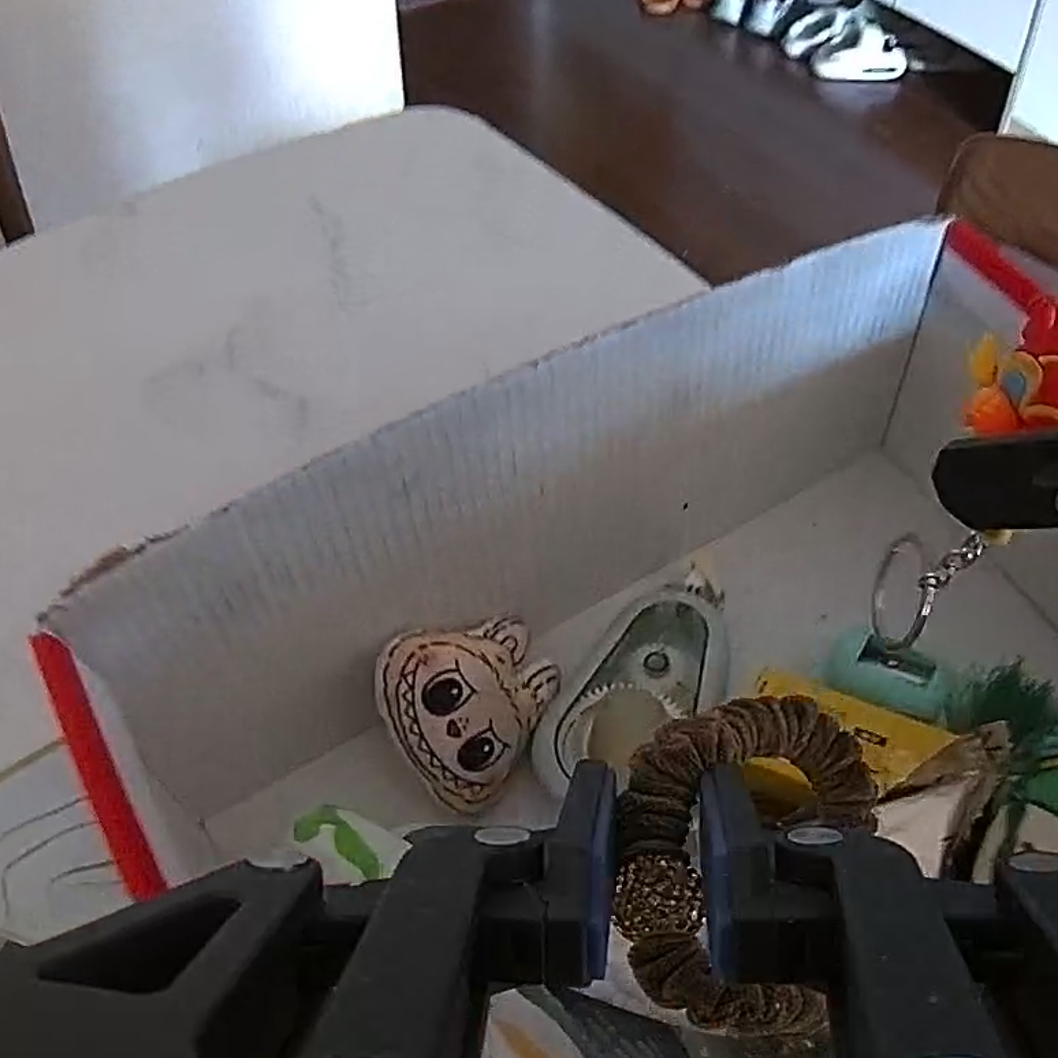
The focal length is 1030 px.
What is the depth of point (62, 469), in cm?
35.8
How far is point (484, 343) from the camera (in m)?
0.412
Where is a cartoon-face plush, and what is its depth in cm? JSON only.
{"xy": [457, 695], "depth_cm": 27.3}
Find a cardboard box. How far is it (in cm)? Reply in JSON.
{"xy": [760, 429], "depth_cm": 32.5}
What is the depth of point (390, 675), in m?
0.271
